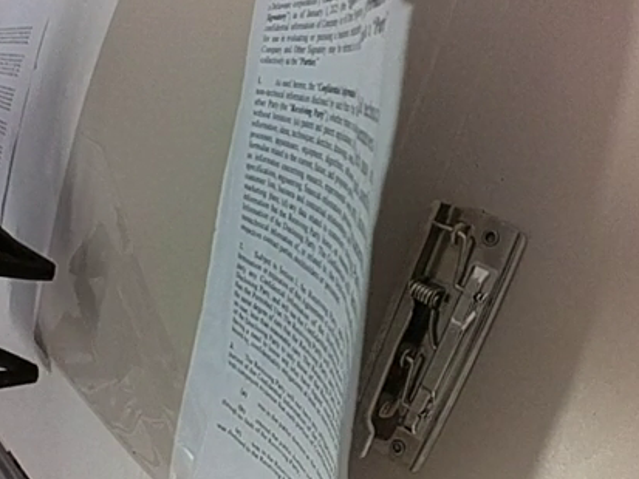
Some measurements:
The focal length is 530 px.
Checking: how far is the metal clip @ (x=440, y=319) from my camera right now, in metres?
0.187 metres.
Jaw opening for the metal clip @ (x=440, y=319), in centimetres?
The metal clip @ (x=440, y=319): about 3.6 centimetres.
